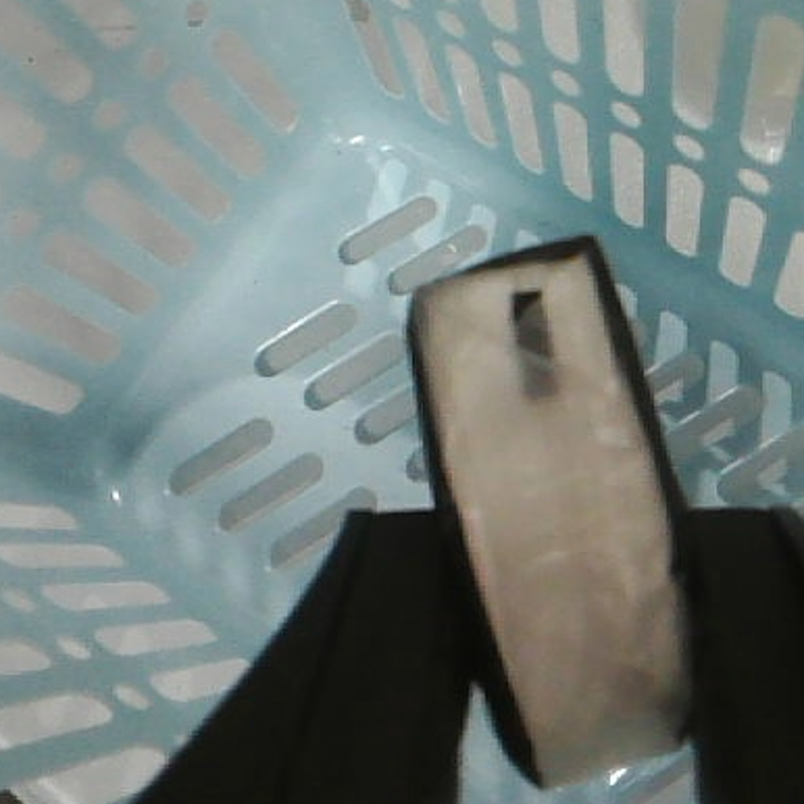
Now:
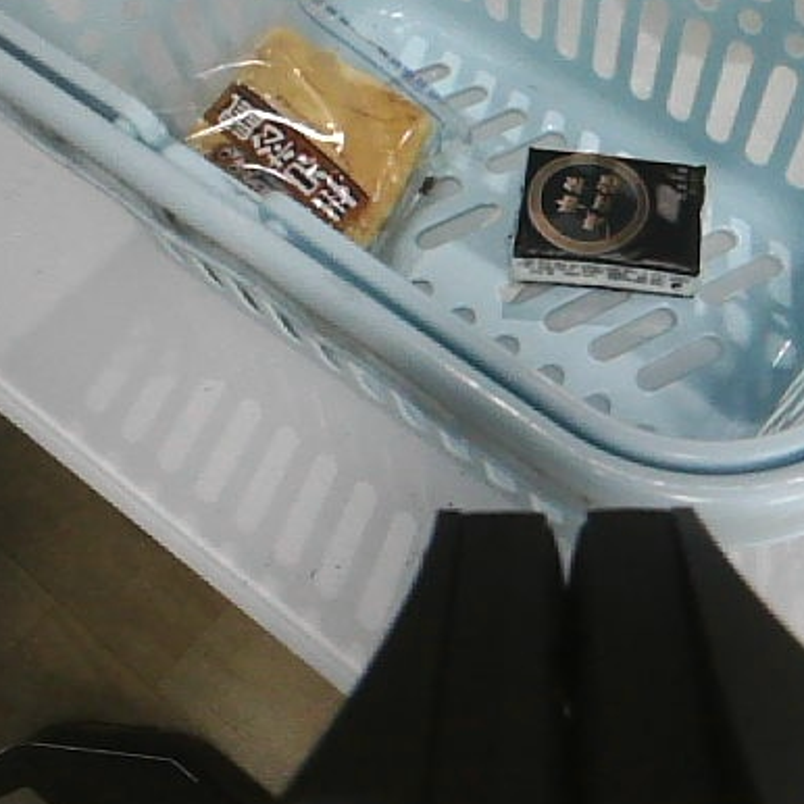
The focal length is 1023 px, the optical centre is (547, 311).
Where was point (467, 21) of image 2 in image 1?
[451, 143]
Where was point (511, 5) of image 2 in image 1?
[497, 135]
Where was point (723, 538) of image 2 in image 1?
out of view
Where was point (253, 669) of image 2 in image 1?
hidden
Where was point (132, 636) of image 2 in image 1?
hidden
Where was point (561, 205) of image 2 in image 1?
hidden
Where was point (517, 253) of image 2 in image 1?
hidden
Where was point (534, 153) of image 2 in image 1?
hidden
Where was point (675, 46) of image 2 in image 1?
[721, 217]
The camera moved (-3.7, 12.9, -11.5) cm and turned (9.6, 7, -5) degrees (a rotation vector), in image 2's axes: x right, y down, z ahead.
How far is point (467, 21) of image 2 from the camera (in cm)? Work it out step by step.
Same point in image 1: (451, 143)
Lens distortion: small
Without the rotation = (451, 143) rotated by (-9.6, -7, 5) degrees = (333, 301)
Parallax in y = 301 - 21 = 280 px
Pixels from centre = 301 - 311 = -10 px
Depth = (focal length * move down - pixels from centre * move ahead) / parallax = (1023 * 12.9 - (-10) * (-11.5)) / 280 = (13196.7 - 115) / 280 = 13081.7 / 280 = 46.7 cm
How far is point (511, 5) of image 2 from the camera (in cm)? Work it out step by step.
Same point in image 1: (497, 135)
Lens distortion: small
Without the rotation = (497, 135) rotated by (-9.6, -7, 5) degrees = (380, 298)
Parallax in y = 298 - 5 = 293 px
Pixels from centre = 298 - 311 = -13 px
Depth = (focal length * move down - pixels from centre * move ahead) / parallax = (1023 * 12.9 - (-13) * (-11.5)) / 293 = (13196.7 - 149.5) / 293 = 13047.2 / 293 = 44.5 cm
